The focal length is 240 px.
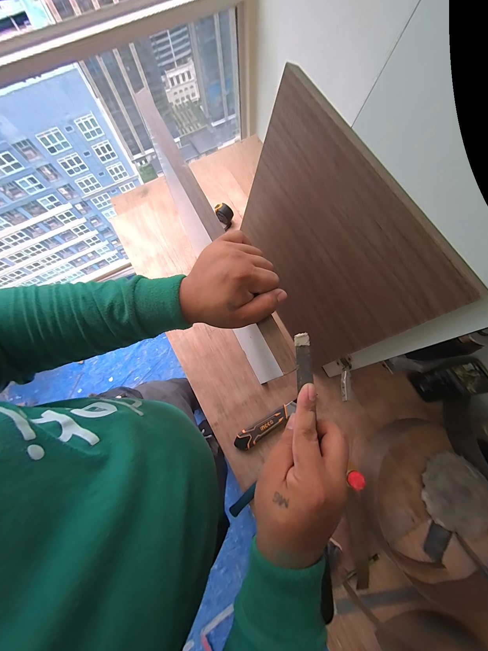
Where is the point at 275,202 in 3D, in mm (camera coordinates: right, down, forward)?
(75, -283, 542)

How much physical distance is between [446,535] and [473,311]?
63.2 centimetres

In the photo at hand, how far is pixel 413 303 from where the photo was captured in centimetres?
35.4

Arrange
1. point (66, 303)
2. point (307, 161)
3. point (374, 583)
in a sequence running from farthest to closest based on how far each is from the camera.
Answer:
point (374, 583), point (307, 161), point (66, 303)

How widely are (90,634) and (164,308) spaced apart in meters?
0.23

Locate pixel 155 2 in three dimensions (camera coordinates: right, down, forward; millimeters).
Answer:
(-228, -843, 628)

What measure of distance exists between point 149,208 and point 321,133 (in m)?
0.65

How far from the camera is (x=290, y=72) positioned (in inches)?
15.07

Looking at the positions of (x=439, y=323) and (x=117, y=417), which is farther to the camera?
(x=439, y=323)

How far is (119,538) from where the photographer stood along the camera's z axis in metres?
0.18

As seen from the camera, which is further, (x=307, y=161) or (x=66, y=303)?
(x=307, y=161)

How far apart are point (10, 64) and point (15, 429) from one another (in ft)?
3.13

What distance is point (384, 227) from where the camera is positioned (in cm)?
34.8

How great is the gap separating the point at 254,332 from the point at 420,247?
17.64 inches

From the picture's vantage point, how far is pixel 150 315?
0.26 metres

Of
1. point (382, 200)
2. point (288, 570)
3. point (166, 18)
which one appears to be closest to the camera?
point (288, 570)

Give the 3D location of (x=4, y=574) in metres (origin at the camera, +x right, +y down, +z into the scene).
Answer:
(-0.131, 0.137, 0.132)

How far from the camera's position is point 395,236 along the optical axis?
0.34m

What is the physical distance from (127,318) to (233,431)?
48.8 centimetres

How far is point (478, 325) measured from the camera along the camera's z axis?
30.7 centimetres

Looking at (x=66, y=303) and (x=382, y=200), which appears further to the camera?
(x=382, y=200)

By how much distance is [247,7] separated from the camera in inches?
27.40

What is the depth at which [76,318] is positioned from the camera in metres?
0.26
